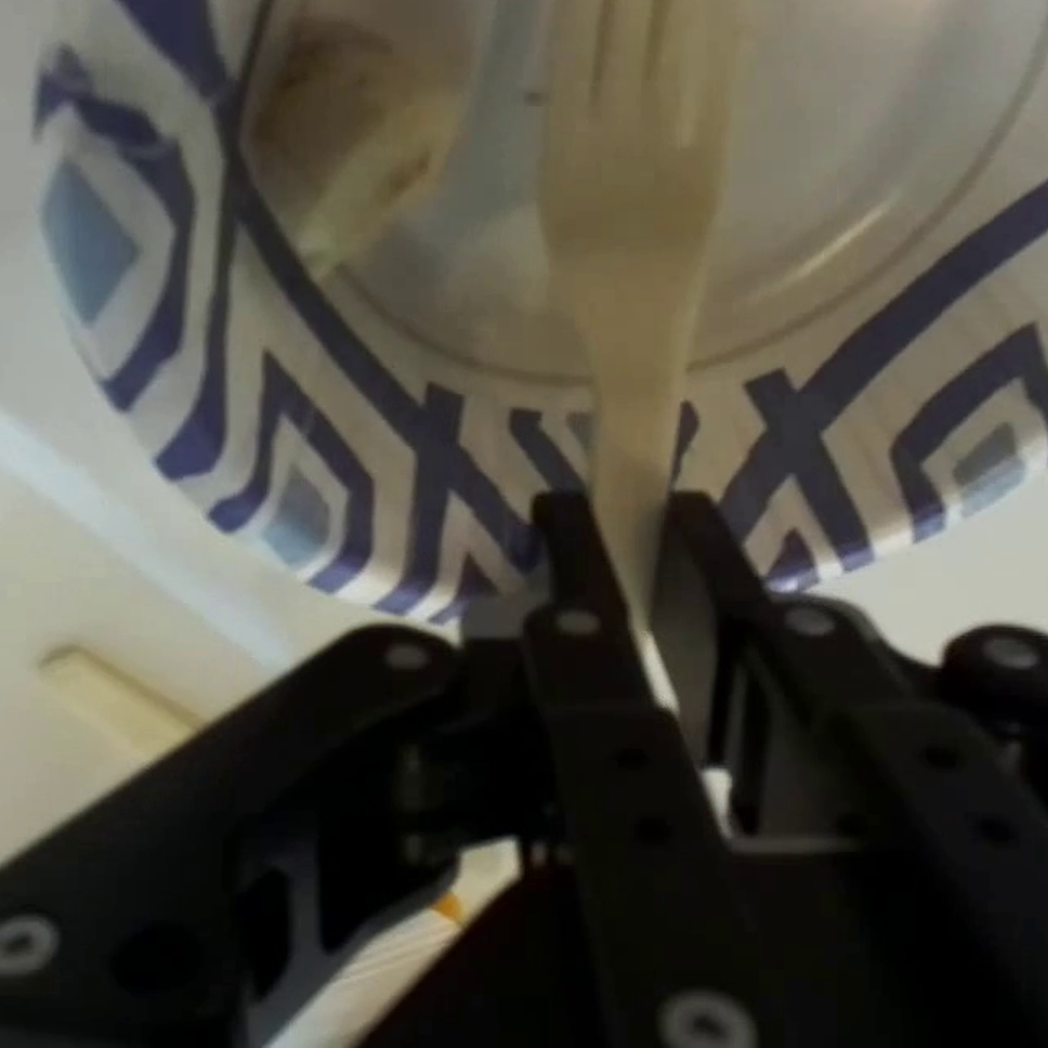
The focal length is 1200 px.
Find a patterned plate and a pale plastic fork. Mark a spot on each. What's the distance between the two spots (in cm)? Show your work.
Patterned plate: pixel (934, 371), depth ≈ 17.5 cm
Pale plastic fork: pixel (613, 40), depth ≈ 15.8 cm
Difference across the image ≈ 6.5 cm
Depth difference = 17.5 - 15.8 = 1.7 cm
Straight-line distance = sqrt(difference across the image^2 + depth difference^2) = sqrt(6.5^2 + 1.7^2) = 6.7 cm
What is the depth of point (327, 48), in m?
0.15
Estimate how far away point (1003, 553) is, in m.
0.25
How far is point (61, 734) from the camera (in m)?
0.23
